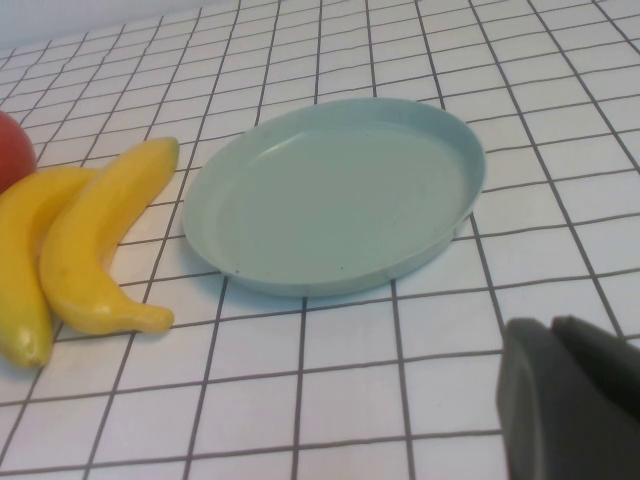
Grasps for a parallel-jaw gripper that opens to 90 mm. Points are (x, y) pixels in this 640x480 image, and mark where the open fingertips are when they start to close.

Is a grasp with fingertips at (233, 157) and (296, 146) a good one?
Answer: No

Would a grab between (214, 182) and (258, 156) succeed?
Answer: No

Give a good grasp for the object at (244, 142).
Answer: [[211, 315], [266, 262]]

